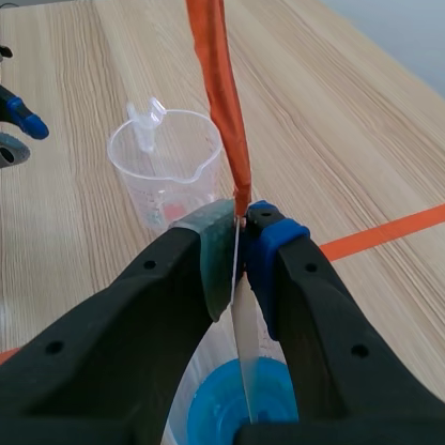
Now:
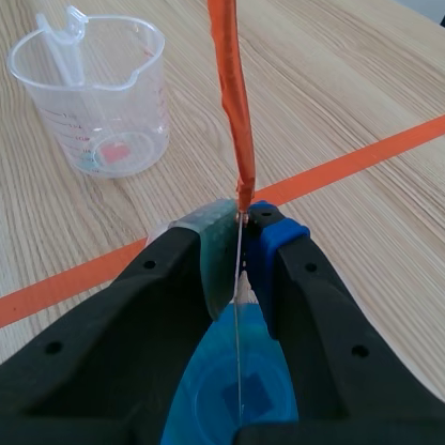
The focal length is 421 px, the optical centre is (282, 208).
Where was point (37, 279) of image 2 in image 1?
hidden
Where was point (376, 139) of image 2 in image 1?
[386, 220]
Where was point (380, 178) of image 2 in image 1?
[385, 256]
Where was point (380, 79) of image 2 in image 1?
[398, 163]
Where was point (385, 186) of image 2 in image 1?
[388, 264]
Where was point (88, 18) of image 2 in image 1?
[166, 110]
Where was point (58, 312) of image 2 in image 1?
hidden
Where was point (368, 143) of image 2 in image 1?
[379, 223]
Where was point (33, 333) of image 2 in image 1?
hidden
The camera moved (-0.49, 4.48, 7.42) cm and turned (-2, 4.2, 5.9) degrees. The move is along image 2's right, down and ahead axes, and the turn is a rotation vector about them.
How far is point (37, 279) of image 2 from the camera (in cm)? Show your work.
Match in image 1: hidden, so can't triangulate
Depth ≈ 25.2 cm
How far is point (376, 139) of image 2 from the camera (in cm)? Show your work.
Match in image 1: (386, 220)
Lens distortion: small
With the camera's turn undone = (386, 220) rotated by (2, -4.2, -5.9) degrees = (354, 196)
Parallax in y = 196 - 139 = 57 px
Pixels from centre = 196 - 208 = -12 px
Depth = (focal length × move down - pixels from centre × move ahead) / parallax = (421 × 4.48 - (-12) × 7.42) / 57 = (1886.08 - (-89.04)) / 57 = 1975.12 / 57 = 34.7 cm
